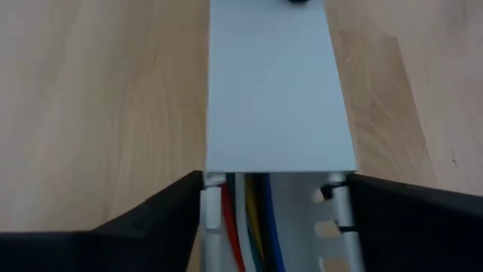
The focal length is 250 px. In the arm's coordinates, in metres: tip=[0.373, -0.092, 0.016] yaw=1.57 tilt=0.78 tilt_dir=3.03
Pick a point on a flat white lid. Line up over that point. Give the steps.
Flat white lid: at (275, 83)
Spot straight below the gripper: (265, 181)
Error right in the image: about 0.000 m
Error up in the image: about 0.033 m
Image right, in the arm's axes = (cos(yaw), sin(yaw)) = (cos(1.57), sin(1.57)) = (0.001, 1.000)
Image up, in the arm's axes = (-sin(yaw), cos(yaw)) = (-1.000, 0.001)
Move = error right * image right + error up * image up = 0.000 * (0.001, 1.000) + 0.033 * (-1.000, 0.001) = (-0.033, 0.000) m
Target = tip + move = (0.373, -0.092) + (-0.033, 0.000) = (0.340, -0.092) m
Length of the move = sqrt((-0.033)^2 + 0.000^2) = 0.033 m
Lined up to begin with (within 0.02 m)? 0.033 >= 0.02, so no
